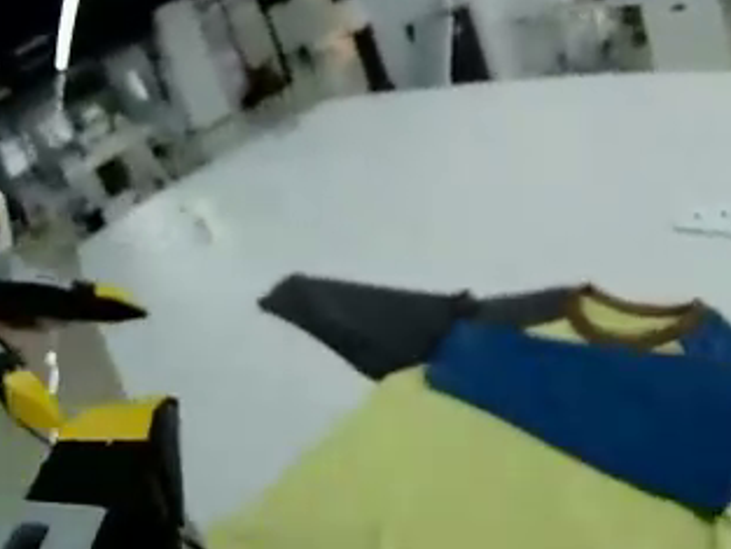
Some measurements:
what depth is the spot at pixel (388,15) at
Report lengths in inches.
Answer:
123.4
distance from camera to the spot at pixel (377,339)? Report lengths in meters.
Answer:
0.555
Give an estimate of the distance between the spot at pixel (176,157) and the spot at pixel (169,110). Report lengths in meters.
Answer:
0.821
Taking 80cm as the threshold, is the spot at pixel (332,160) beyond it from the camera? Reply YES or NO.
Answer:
YES
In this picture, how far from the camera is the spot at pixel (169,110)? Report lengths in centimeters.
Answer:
644.0
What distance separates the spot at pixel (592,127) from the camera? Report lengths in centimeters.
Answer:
80.9
